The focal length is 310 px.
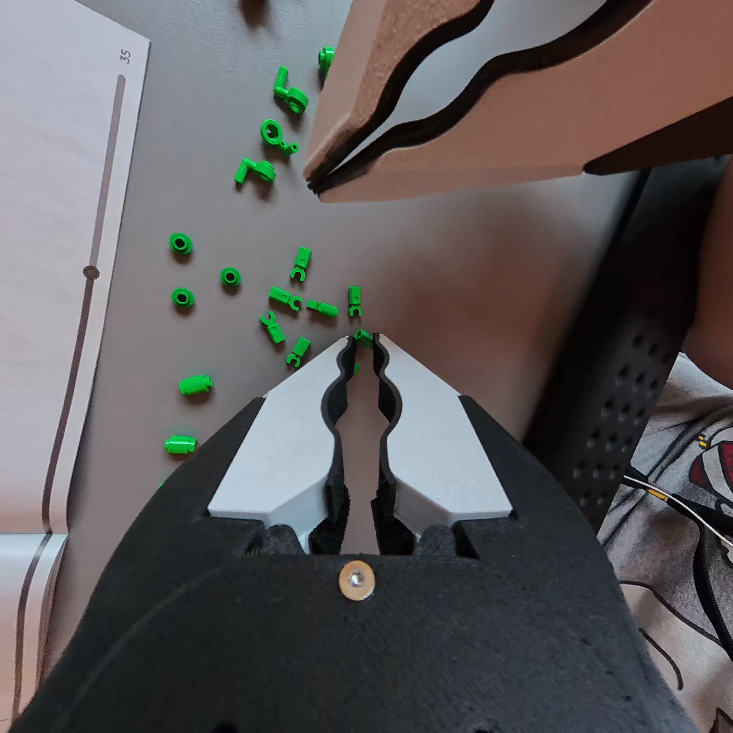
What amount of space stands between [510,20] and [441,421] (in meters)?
0.191

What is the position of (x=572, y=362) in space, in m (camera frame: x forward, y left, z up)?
(0.194, -0.130, 0.002)

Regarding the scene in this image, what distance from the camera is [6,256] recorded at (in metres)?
0.107

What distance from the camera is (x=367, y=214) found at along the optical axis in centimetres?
14.3

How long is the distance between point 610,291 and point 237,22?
22.1cm

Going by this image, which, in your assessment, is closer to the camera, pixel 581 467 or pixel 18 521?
pixel 18 521

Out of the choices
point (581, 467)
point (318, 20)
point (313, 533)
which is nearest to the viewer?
point (318, 20)

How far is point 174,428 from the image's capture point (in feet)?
0.453

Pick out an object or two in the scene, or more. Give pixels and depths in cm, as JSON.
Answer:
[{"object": "bench", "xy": [456, 278], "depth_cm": 16.7}]

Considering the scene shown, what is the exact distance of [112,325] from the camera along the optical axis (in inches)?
4.79

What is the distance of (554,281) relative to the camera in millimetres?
189

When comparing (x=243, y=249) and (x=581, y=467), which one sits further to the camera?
(x=581, y=467)

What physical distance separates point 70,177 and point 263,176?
0.213 ft

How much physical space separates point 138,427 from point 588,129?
17.5 cm

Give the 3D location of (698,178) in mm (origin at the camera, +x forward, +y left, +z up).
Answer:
(178, -192, 109)

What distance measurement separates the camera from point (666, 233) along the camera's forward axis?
0.180 meters

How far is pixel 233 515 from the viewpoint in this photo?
0.210 feet

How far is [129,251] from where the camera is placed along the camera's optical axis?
0.387 ft
